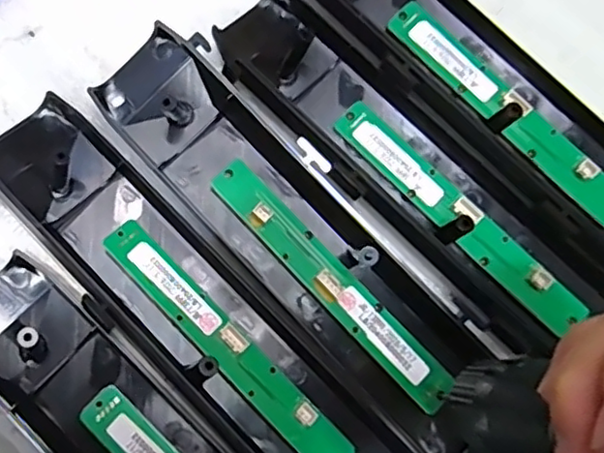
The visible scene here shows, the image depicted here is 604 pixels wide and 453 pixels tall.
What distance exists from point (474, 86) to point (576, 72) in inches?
2.29

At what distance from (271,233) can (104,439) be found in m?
0.113

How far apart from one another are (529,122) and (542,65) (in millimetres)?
38

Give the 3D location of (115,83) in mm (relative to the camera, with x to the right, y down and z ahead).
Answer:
(-88, -67, 281)

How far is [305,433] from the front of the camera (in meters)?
0.265

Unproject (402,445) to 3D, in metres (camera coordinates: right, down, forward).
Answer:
(0.041, 0.095, 0.282)

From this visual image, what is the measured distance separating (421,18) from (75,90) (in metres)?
0.173

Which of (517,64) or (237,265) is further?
(517,64)

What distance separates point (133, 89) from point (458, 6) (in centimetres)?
16.8

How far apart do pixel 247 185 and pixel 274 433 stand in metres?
0.109

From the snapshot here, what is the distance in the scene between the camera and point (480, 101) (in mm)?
310

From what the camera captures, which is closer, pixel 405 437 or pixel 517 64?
pixel 405 437

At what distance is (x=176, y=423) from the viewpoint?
0.869 ft

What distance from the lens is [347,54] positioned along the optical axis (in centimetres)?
30.4

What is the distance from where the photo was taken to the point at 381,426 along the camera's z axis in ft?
0.926

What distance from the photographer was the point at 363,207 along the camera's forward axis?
0.987 ft

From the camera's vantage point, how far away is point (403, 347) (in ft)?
0.931

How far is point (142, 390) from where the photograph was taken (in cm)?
26.4

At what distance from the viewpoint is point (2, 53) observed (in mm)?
285

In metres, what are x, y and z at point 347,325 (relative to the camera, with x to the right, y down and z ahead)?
(0.018, 0.043, 0.281)

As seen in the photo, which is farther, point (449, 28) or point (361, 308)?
point (449, 28)
